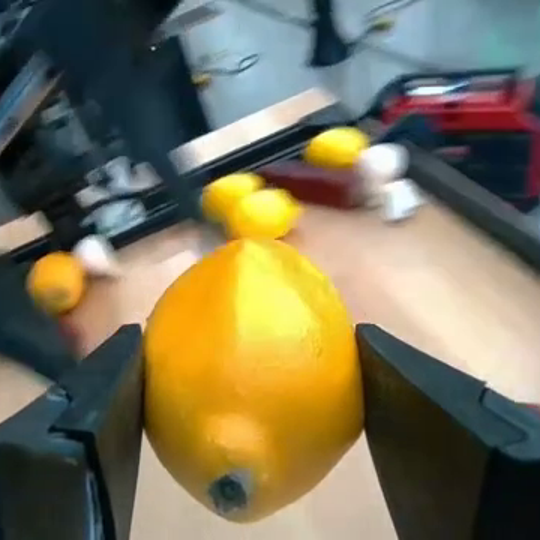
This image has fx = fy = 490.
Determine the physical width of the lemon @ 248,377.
About 5.4 centimetres.
